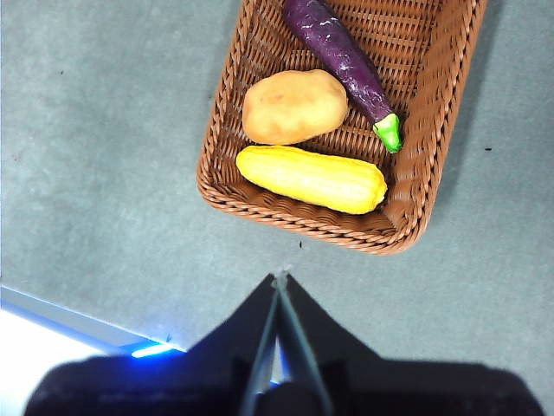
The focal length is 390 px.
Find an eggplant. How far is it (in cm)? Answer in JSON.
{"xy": [310, 19], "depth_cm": 33.6}
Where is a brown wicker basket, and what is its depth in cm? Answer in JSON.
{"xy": [418, 41], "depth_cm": 36.0}
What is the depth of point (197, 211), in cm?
39.9
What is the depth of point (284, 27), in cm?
37.9
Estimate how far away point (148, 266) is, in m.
0.404
